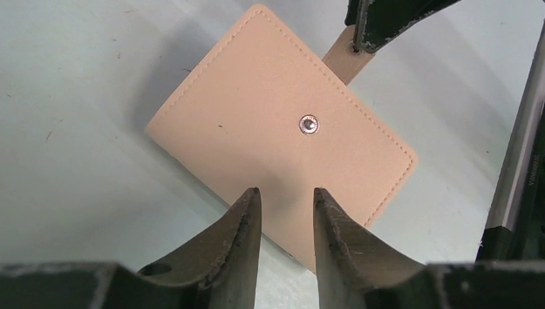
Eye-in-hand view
Q1. Which of the two, the surface at (153, 133) or the surface at (378, 73), is further from the camera?
A1. the surface at (378, 73)

Q2. Let me know the depth of the surface at (115, 203). (in millimetres)
A2. 160 millimetres

Q3. How far does the camera sit from the surface at (416, 118) (millimetres)?
A3. 256 millimetres

